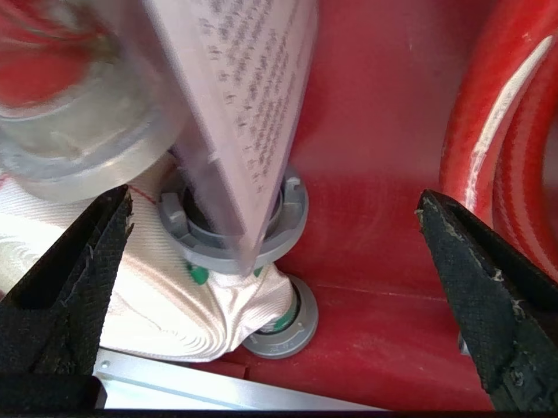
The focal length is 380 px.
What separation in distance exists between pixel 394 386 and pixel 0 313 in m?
0.431

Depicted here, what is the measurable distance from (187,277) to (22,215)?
11.9 centimetres

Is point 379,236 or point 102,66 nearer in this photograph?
point 102,66

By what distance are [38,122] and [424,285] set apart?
420 mm

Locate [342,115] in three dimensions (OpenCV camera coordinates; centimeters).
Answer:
(4.5, -6.7, 27.2)

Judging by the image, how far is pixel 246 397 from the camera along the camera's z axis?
373 mm

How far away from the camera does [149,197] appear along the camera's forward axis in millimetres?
262

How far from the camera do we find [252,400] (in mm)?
371

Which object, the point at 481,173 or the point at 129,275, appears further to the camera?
the point at 129,275

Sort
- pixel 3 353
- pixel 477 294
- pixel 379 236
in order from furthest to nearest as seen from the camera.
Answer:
pixel 379 236 > pixel 477 294 > pixel 3 353

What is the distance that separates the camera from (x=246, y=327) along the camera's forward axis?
398 millimetres

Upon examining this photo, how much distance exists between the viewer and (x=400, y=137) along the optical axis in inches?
11.01

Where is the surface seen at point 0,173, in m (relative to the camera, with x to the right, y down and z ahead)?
(-0.178, -0.023, 0.226)

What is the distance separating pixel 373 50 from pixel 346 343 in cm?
33.9

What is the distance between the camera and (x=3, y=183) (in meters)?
0.222

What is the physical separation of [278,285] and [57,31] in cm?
33.9

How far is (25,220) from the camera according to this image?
0.215 metres

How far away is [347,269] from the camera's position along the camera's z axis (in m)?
0.453

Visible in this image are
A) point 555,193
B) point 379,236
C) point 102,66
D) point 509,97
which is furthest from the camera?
point 379,236

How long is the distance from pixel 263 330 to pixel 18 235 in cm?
27.6

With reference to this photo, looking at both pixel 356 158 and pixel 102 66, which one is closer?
pixel 102 66

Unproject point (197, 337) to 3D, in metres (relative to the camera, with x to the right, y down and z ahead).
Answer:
(-0.079, 0.124, 0.359)

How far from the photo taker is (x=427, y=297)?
1.539ft
